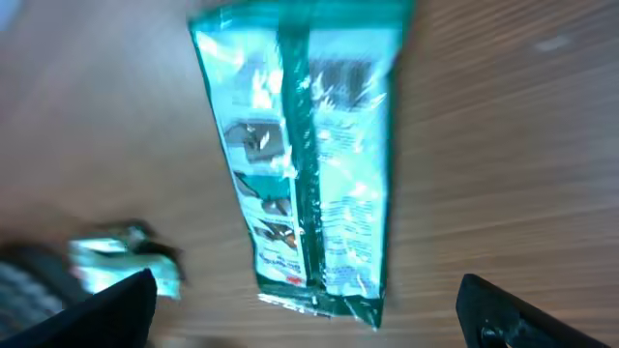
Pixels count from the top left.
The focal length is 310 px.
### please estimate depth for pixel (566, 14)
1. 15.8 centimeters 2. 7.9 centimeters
1.

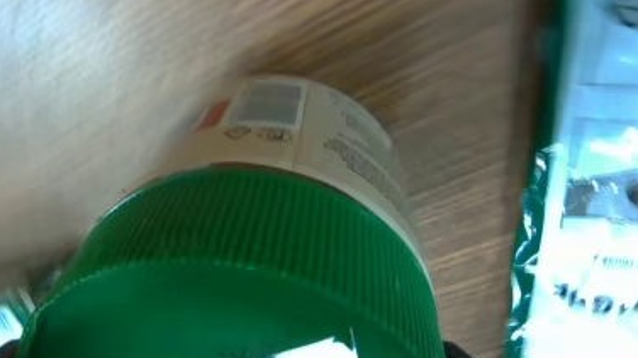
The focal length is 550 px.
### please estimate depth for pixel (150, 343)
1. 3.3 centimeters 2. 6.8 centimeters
2.

